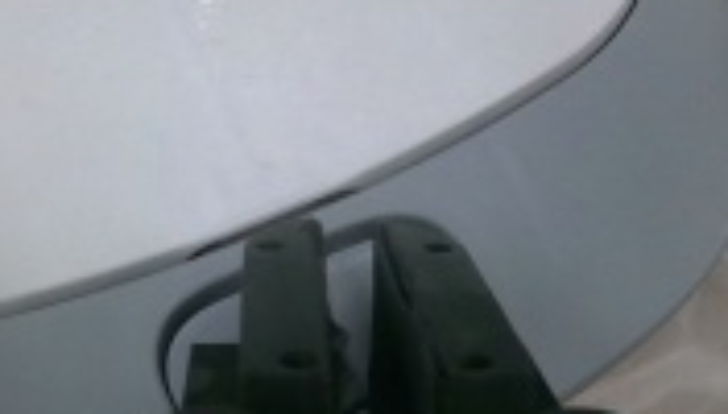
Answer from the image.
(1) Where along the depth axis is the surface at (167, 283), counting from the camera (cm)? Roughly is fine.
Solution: Around 9 centimeters.
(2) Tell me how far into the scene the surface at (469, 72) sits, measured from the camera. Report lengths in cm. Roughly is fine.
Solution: Around 13 centimeters.
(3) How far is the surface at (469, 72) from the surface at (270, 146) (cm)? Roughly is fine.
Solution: Around 4 centimeters.
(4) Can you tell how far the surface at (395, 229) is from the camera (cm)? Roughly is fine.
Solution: Around 10 centimeters.
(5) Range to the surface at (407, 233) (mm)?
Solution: Around 96 millimeters.
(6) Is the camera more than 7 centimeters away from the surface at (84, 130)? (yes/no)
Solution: Yes.
